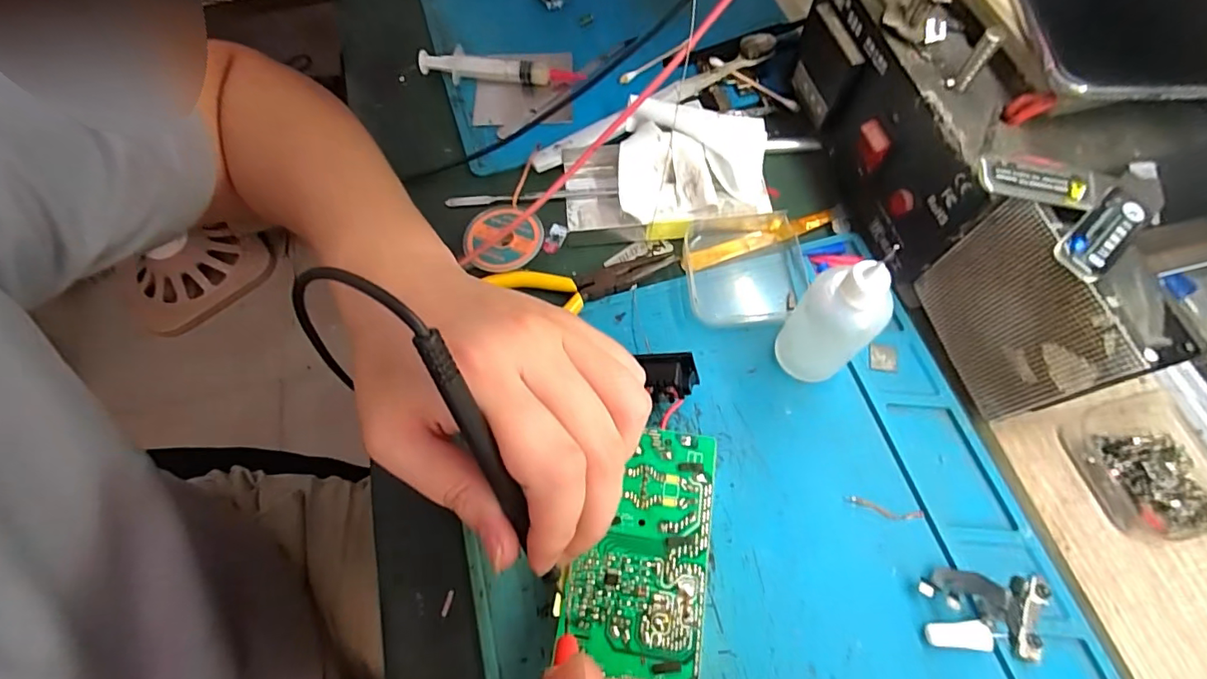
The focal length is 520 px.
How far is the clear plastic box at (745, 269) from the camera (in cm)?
28.8
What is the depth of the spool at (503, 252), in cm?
29.9
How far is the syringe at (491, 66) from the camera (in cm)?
35.5
